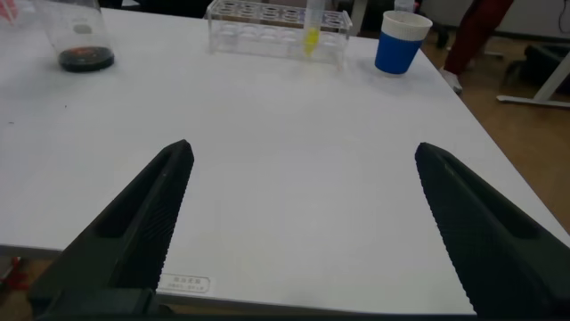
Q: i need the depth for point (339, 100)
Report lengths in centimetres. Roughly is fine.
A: It's roughly 44 centimetres from the lens.
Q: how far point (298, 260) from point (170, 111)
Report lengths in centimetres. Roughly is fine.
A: It's about 26 centimetres.
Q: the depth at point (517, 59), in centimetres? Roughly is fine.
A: It's roughly 273 centimetres from the lens.
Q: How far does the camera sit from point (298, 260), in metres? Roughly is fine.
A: Around 0.24 metres.
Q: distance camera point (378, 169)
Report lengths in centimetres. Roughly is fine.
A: The depth is 33 centimetres.
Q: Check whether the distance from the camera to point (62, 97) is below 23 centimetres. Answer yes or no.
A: no
